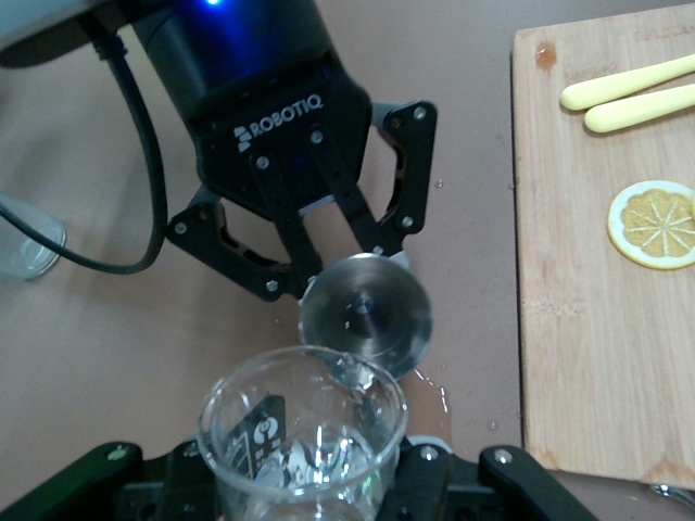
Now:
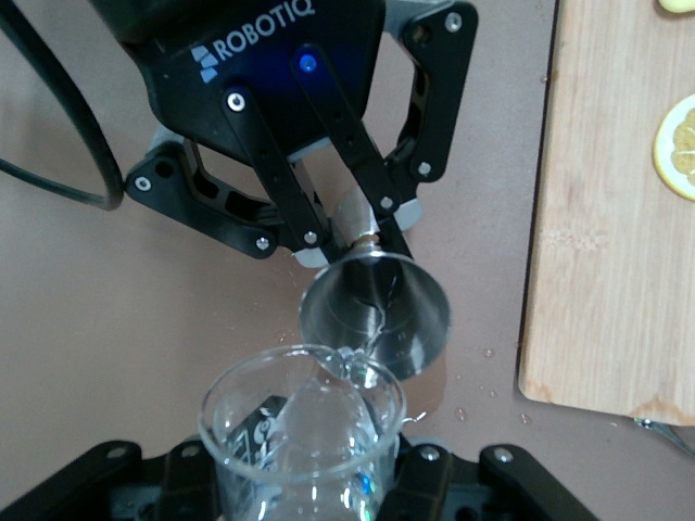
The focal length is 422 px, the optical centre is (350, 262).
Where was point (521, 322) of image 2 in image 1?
[521, 393]
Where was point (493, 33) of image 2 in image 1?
[466, 157]
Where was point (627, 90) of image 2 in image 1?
[576, 187]
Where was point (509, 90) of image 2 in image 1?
[484, 196]
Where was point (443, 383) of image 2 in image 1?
hidden
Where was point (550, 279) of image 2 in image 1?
[538, 344]
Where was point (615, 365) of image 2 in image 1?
[615, 425]
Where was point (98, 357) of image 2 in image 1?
hidden
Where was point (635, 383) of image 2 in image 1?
[640, 443]
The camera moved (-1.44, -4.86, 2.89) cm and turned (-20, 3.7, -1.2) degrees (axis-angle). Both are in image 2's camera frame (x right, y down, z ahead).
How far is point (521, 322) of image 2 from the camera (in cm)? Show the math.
Match in image 1: (521, 393)
Lens distortion: small
Corrected for the turn = (521, 393) rotated by (20, -3.7, 1.2) degrees = (482, 243)
Shift in y = 243 - 322 = -79 px
Pixels from centre = 243 - 262 = -19 px
Depth = (focal length * move down - pixels from centre * move ahead) / shift = (422 * (-4.86) - (-19) * 2.89) / (-79) = (-2050.92 - (-54.91)) / (-79) = -1996.01 / (-79) = 25.3 cm
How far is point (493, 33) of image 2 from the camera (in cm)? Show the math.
Match in image 1: (466, 157)
Lens distortion: small
Corrected for the turn = (466, 157) rotated by (20, -3.7, 1.2) degrees = (458, -16)
Shift in y = -16 - 33 = -49 px
Pixels from centre = -16 - 262 = -278 px
Depth = (focal length * move down - pixels from centre * move ahead) / shift = (422 * (-4.86) - (-278) * 2.89) / (-49) = (-2050.92 - (-803.42)) / (-49) = -1247.5 / (-49) = 25.5 cm
